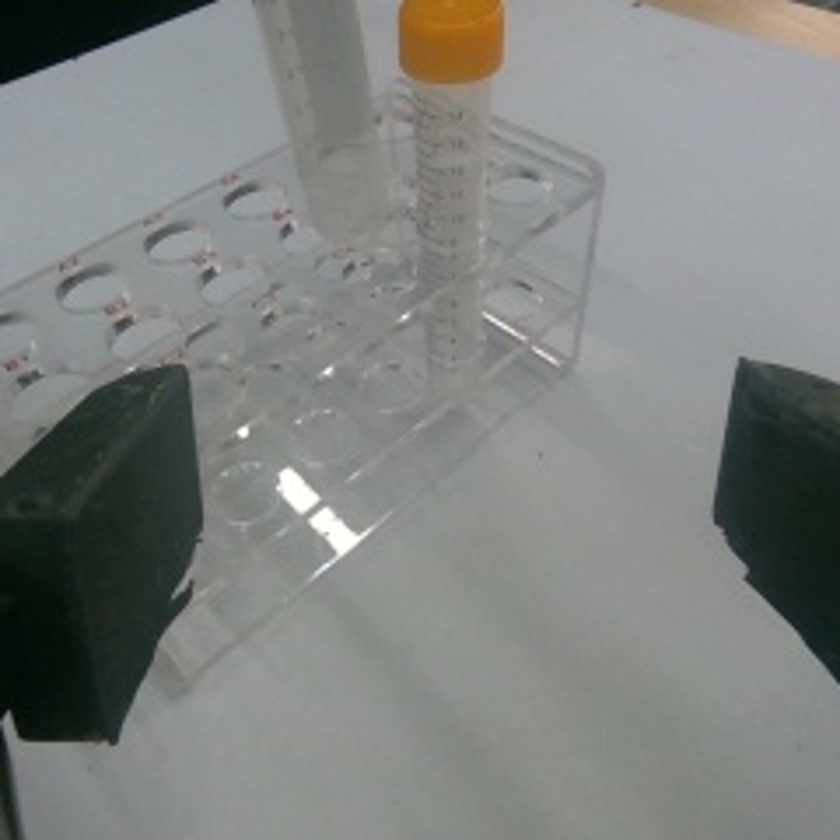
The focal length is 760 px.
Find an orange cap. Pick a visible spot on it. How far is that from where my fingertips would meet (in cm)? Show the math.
Where the fingertips would meet: at (465, 464), depth ≈ 11.2 cm
Orange cap: at (439, 64), depth ≈ 14.5 cm
Ahead = object depth − fingertip depth = 14.5 − 11.2 = 3.3 cm
Right of the fingertips ≈ -0.2 cm
Down from the fingertips ≈ -7.4 cm
Total distance = √(ahead² + right² + down²) = √(3.3² + (-0.2)² + (-7.4)²) = 8.1 cm
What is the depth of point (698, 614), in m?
0.191
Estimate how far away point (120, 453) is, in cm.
7.9
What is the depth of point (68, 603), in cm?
7.0
